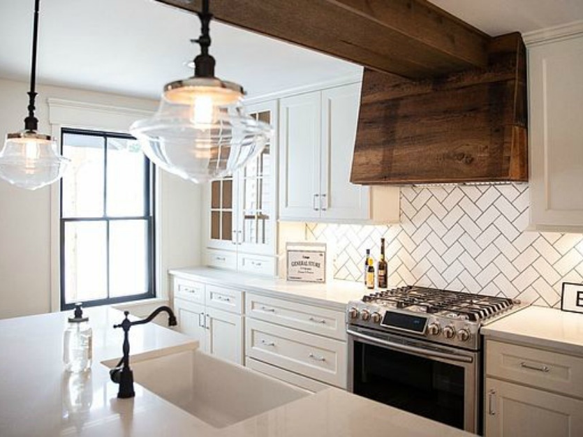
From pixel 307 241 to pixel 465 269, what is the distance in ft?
4.08

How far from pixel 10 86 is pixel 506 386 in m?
3.80

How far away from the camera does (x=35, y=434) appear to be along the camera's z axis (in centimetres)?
141

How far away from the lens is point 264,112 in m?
4.19

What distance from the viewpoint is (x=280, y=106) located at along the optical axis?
4008mm

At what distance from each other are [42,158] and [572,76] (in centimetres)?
253

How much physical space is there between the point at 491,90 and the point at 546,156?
448mm

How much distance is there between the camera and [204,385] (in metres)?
2.11

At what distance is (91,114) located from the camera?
415 centimetres

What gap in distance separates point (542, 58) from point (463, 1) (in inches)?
27.6

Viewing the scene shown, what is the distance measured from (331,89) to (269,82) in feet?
1.58

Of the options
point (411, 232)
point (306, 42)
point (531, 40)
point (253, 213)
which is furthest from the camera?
point (253, 213)

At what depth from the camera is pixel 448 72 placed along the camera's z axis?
2.81m

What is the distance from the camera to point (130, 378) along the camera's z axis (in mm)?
1676

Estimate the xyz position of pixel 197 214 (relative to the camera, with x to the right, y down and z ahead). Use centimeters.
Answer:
(-91, -4, 490)

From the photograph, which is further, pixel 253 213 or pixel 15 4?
pixel 253 213

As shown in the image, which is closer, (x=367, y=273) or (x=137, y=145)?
(x=367, y=273)

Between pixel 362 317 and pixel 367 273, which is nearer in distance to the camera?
pixel 362 317

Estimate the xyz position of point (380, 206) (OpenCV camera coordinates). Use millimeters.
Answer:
(600, -78, 3422)

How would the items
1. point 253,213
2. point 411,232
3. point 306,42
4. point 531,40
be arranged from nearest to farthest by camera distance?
point 306,42
point 531,40
point 411,232
point 253,213

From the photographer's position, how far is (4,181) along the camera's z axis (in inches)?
146

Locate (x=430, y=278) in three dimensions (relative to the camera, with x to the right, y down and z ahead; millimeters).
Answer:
(944, 406, 3434)

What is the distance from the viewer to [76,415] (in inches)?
60.4
